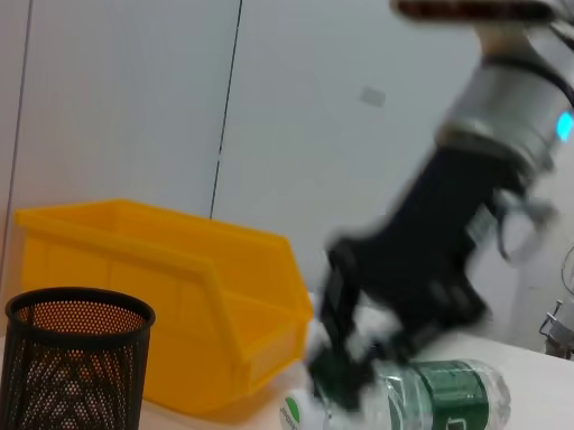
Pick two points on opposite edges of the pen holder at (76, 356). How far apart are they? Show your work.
Real size ≈ 7.5 cm
Edges: (4, 355), (146, 367)
Apparent size = sqrt((146 - 4)^2 + (367 - 355)^2) = 143 px
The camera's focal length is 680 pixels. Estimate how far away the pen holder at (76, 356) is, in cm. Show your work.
Distance from the camera = focal length * real size / apparent size = 680 * 7.5 / 143 = 35.7 cm
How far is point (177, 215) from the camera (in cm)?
63.6
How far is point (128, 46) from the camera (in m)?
0.698
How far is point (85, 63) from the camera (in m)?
0.641
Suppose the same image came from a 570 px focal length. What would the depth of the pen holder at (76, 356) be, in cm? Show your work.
Distance from the camera = focal length * real size / apparent size = 570 * 7.5 / 143 = 29.9 cm
